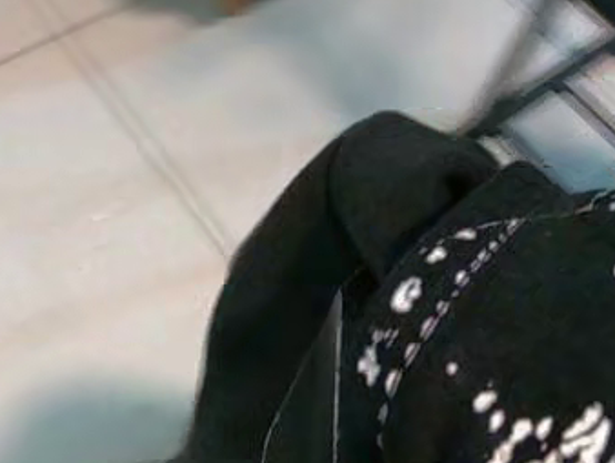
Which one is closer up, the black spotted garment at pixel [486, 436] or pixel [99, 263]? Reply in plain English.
Between the black spotted garment at pixel [486, 436] and pixel [99, 263], the one that comes first in depth is the black spotted garment at pixel [486, 436].
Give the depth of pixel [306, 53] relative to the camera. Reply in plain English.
From the viewpoint of this photo, pixel [306, 53] is 89.2 cm away.
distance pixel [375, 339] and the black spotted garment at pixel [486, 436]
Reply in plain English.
The estimated distance from the black spotted garment at pixel [486, 436] to pixel [375, 339] is 1.7 cm.
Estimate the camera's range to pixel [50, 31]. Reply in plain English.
From the viewpoint of this photo, pixel [50, 31] is 87.5 cm away.
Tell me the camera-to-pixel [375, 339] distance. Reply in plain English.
Measured from the camera, pixel [375, 339] is 8.0 cm away.
